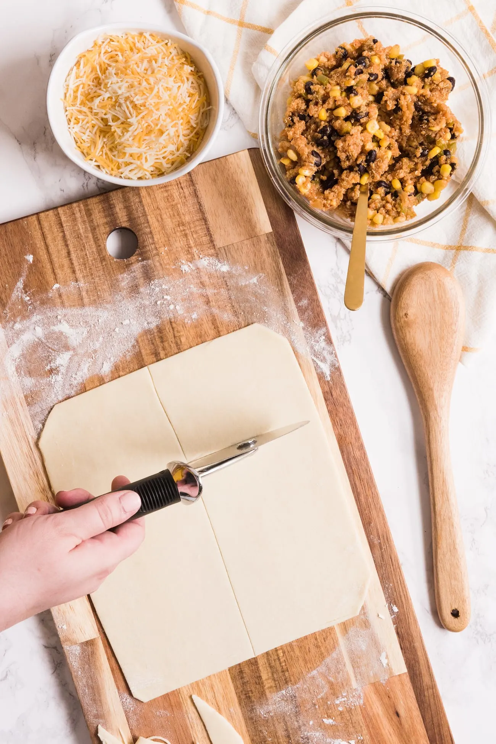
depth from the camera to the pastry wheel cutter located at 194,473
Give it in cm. 51 cm
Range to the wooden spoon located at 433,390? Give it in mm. 595 mm
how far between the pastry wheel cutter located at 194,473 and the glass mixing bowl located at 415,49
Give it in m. 0.39 m
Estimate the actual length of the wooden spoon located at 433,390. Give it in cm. 32 cm
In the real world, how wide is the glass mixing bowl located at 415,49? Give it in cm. 19 cm
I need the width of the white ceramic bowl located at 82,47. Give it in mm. 138 mm
